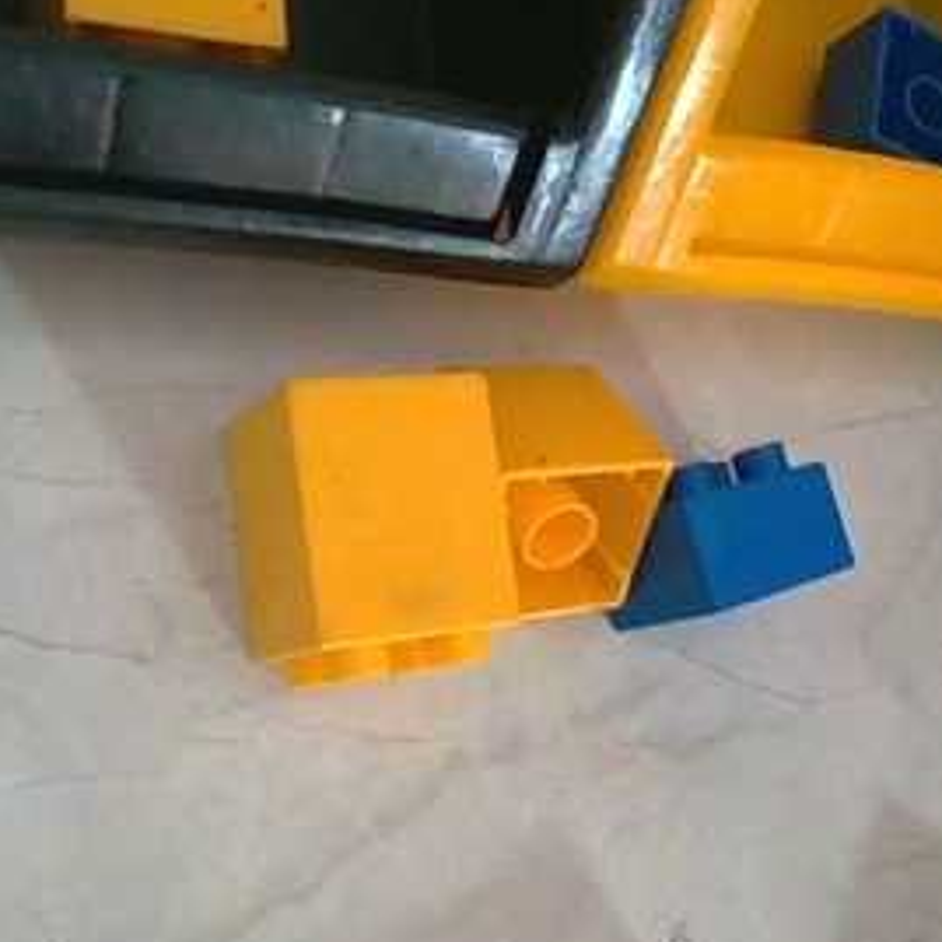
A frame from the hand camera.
Looking at the blue lego at (740, 537), how wide is it? about 0.025 m
Depth of the yellow lego at (425, 513) from the viewer? about 0.198 m
Q: distance between the blue lego at (740, 537) and the yellow lego at (425, 513)? about 0.056 m
